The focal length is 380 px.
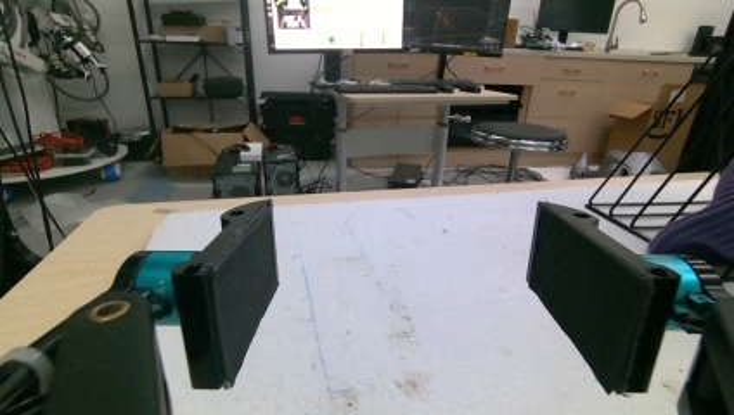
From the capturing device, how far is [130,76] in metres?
2.69

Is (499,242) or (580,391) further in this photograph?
(499,242)

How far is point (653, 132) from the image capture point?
255.5 cm

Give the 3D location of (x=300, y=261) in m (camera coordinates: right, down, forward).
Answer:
(-0.055, 0.048, 0.316)

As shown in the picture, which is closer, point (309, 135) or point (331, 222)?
point (331, 222)

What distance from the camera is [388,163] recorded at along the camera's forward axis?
2.76 m

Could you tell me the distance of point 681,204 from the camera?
18.35 inches

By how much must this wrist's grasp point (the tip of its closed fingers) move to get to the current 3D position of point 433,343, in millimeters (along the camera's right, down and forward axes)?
(31, 78, 118)

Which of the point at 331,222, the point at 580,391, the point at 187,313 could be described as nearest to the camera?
the point at 187,313

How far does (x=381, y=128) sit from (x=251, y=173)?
770 millimetres

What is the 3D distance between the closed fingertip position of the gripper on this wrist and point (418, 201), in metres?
0.34

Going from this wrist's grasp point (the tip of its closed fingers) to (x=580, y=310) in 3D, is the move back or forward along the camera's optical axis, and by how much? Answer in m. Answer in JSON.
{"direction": "back", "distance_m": 0.030}

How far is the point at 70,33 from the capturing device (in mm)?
2222

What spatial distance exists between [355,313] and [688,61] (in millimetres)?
3780

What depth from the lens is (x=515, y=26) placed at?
8.336 ft

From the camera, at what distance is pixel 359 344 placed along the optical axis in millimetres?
228

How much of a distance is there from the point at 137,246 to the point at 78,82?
2963 millimetres

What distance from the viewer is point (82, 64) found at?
2.28 meters

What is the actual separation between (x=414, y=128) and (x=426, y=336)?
1.86 metres

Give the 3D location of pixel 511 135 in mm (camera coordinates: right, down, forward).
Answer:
(465, -223, 1193)

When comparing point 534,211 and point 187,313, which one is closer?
point 187,313

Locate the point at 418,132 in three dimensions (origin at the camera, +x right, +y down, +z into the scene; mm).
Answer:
(285, -398, 2040)

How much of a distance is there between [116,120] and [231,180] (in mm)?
1949

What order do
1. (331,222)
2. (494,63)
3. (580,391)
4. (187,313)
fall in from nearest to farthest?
(187,313)
(580,391)
(331,222)
(494,63)

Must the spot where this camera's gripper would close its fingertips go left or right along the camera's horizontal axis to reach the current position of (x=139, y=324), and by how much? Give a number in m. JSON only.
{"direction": "left", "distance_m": 0.044}

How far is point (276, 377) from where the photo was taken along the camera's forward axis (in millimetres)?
202

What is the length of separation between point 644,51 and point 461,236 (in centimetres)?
403.1
